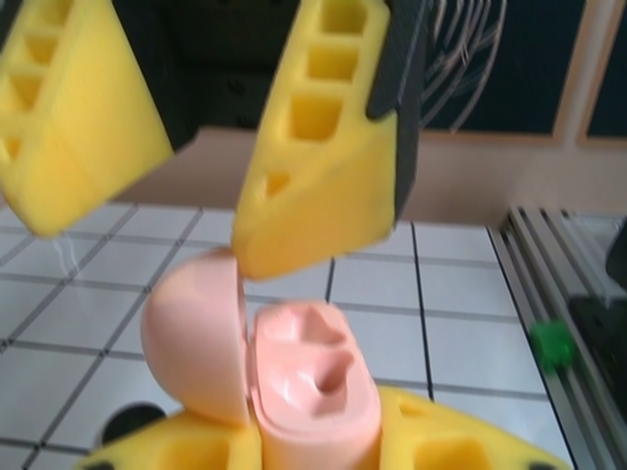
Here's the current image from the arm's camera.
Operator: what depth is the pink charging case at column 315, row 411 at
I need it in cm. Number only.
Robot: 7.6
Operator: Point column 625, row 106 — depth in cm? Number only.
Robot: 61.5
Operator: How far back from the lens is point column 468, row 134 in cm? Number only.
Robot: 65.9
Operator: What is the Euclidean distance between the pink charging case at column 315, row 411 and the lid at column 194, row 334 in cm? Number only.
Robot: 2.3
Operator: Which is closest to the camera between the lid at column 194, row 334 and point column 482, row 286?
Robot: lid at column 194, row 334
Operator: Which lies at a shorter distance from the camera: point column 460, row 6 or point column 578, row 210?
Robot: point column 460, row 6
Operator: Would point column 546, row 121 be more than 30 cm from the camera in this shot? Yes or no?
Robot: Yes
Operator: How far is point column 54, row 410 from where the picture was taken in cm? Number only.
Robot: 38.6
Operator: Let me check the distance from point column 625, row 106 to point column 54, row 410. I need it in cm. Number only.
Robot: 72.6
